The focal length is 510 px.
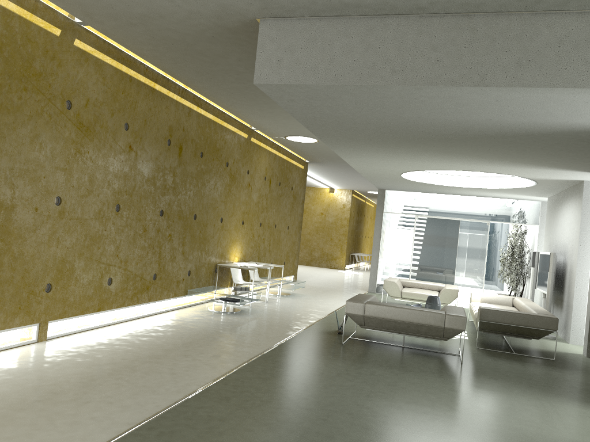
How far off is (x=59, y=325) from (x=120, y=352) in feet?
2.93

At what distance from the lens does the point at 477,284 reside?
492 inches

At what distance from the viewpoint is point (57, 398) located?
12.2ft

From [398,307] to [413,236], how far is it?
6.88 meters

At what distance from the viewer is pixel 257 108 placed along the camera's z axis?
325 inches

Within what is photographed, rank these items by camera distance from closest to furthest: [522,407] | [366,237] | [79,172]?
[522,407] → [79,172] → [366,237]

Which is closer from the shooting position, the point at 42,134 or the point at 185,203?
the point at 42,134

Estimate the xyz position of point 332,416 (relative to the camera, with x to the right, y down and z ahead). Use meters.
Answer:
(0.29, 1.50, 3.92)

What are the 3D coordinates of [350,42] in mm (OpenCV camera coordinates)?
(480, -1556, 4458)

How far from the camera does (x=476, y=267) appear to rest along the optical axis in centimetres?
1253

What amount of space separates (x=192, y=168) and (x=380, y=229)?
666cm

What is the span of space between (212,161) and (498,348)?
529 cm

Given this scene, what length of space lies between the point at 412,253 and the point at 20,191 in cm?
994

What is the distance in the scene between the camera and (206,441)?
10.6ft

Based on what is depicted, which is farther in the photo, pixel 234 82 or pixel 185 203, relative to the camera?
pixel 185 203

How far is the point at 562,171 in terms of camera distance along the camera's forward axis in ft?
25.4

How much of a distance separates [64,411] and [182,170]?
4.61 metres

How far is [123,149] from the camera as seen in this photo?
6.22m

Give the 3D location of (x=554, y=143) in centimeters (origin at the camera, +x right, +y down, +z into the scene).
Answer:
(301, -90, 592)

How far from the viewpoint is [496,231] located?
18.2 metres

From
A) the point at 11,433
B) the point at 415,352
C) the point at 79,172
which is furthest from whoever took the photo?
the point at 415,352

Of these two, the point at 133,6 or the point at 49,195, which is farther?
the point at 49,195

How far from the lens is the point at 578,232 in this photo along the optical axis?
27.9 feet
